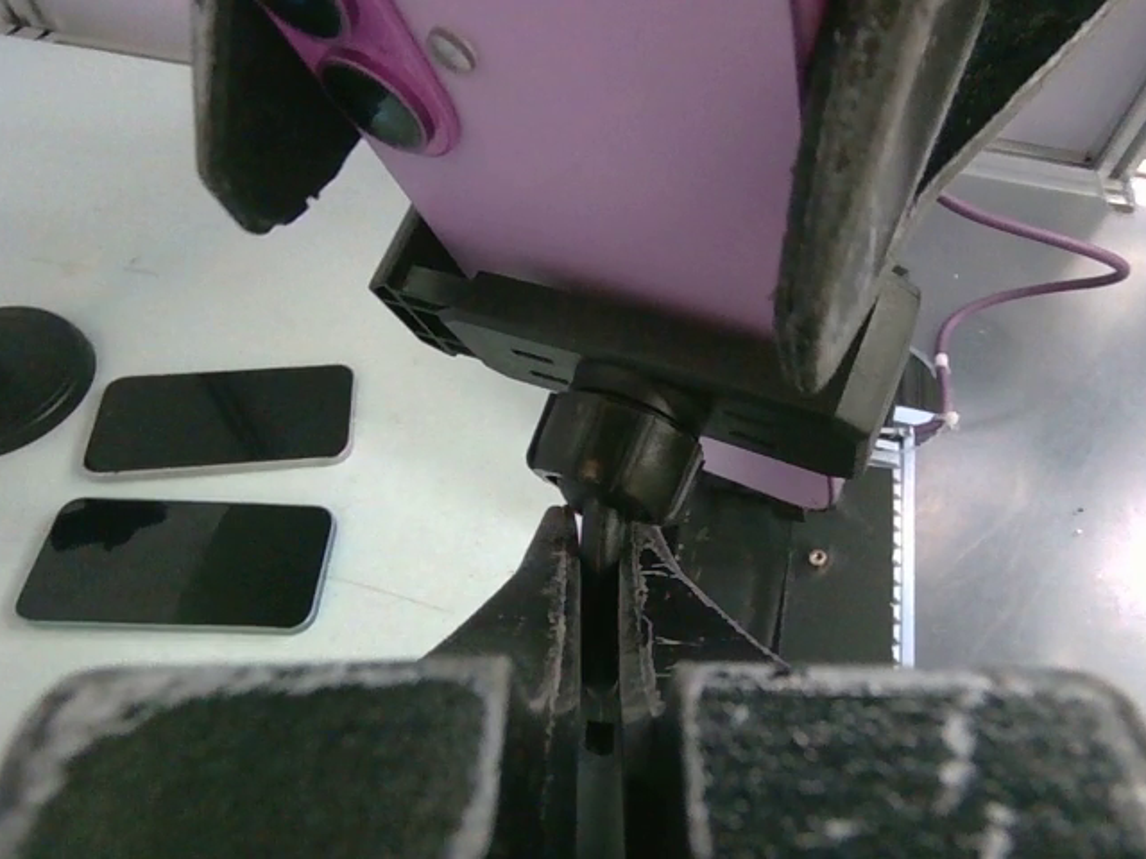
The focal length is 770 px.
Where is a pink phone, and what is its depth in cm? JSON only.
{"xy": [579, 124], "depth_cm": 8.7}
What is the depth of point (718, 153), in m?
0.083
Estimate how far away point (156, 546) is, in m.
0.403
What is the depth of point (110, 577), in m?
0.392
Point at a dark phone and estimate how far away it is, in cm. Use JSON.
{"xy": [147, 562], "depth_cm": 39.7}
